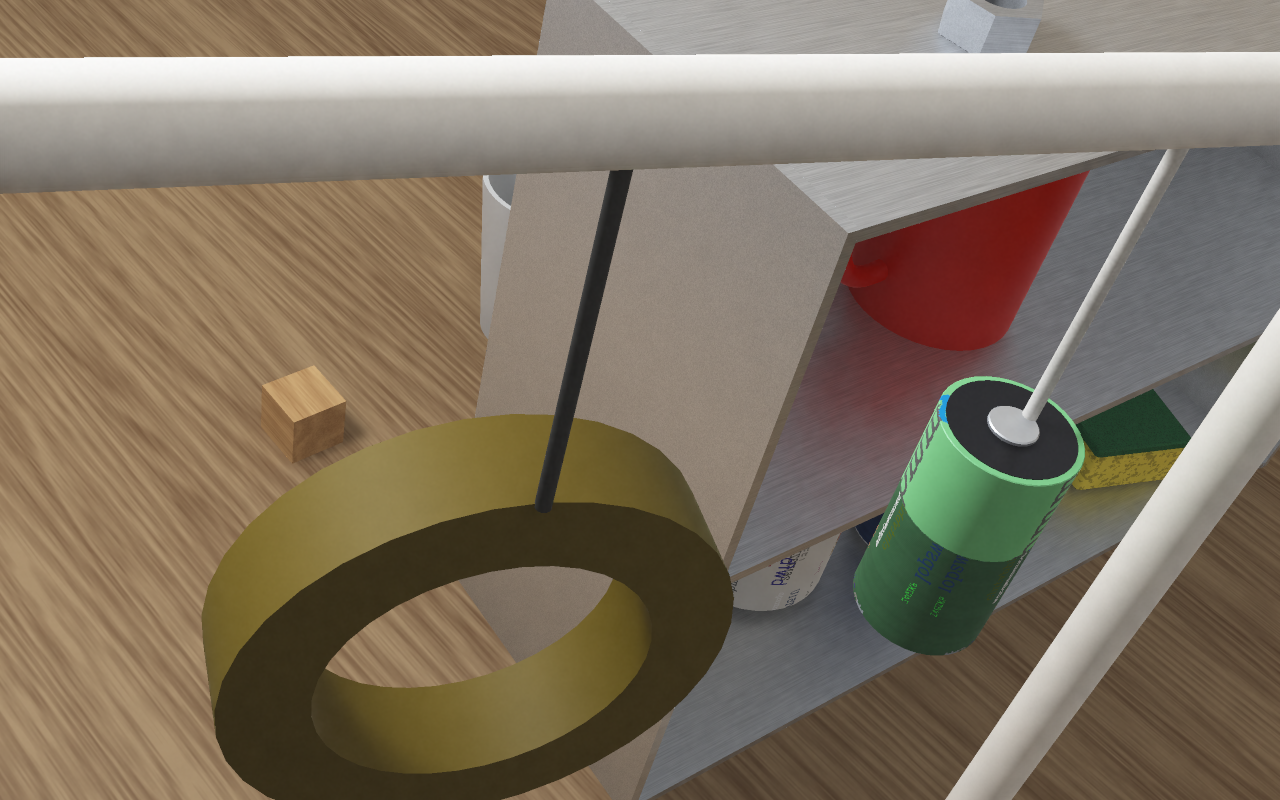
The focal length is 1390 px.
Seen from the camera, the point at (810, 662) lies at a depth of 70.2 cm.
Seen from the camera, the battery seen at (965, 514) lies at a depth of 29.8 cm.
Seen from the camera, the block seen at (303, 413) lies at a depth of 71.8 cm.
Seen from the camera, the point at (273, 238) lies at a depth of 86.0 cm.
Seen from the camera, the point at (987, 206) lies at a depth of 58.5 cm.
